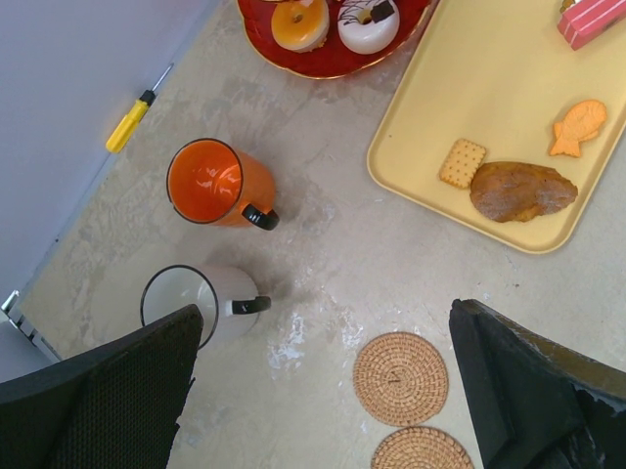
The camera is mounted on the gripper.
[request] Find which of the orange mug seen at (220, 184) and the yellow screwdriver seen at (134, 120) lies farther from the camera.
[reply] yellow screwdriver
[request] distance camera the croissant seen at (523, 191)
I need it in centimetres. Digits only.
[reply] 38.7
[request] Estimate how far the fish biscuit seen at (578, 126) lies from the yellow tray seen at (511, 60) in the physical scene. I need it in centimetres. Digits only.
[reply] 10.0
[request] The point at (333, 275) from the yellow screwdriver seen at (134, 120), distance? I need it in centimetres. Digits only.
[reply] 34.1
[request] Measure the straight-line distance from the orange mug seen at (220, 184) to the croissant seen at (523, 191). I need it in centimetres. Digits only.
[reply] 32.8
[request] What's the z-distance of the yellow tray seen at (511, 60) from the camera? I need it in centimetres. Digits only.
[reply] 41.9
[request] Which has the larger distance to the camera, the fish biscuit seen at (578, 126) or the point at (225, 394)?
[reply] point at (225, 394)
